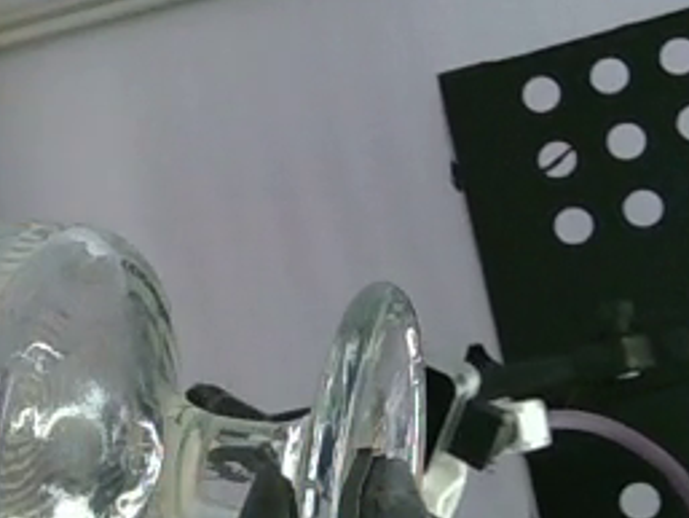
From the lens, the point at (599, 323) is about 69.5 centimetres away.
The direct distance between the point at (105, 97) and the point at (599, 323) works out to 56.8 centimetres.
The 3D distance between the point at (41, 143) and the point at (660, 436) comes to 64.9 centimetres.
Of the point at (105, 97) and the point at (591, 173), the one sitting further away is the point at (105, 97).
